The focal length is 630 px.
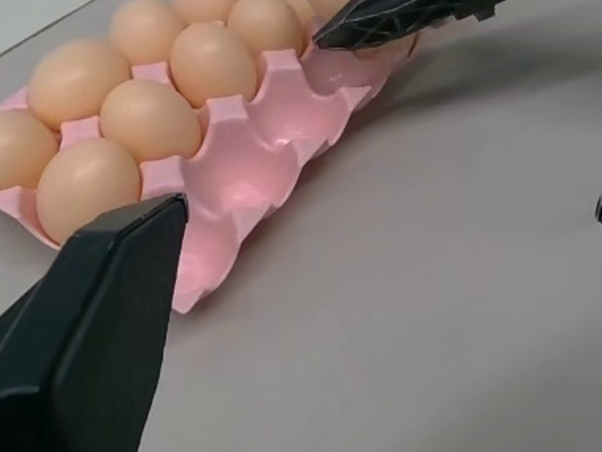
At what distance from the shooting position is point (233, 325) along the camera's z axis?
23.3 centimetres

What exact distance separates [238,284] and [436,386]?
0.271 ft

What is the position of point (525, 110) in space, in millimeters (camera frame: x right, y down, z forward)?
(117, -61, 318)

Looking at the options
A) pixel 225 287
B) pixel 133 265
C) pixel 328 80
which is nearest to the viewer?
pixel 133 265

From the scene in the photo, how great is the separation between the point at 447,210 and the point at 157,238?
0.665 ft

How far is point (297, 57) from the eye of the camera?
11.43 inches

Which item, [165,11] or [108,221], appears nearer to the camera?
[108,221]

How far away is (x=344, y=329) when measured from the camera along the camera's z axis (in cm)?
23.2

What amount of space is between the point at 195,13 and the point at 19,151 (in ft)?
0.374

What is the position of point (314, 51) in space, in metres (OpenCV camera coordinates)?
(0.006, -0.083, 0.292)

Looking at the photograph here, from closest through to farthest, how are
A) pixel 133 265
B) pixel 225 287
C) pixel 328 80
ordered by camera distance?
1. pixel 133 265
2. pixel 225 287
3. pixel 328 80

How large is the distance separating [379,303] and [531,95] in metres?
0.161

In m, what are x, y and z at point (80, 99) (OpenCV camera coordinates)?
(-0.089, -0.052, 0.255)

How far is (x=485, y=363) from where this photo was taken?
0.223m

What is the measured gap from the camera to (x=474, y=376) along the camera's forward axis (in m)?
0.220

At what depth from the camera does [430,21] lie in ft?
0.885

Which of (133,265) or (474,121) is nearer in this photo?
(133,265)

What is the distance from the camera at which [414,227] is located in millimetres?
266

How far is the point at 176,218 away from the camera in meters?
0.098

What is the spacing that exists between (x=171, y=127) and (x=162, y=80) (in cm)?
3.2

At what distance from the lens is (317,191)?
28.0cm

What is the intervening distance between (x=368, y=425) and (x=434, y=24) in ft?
0.572

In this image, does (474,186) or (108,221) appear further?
(474,186)
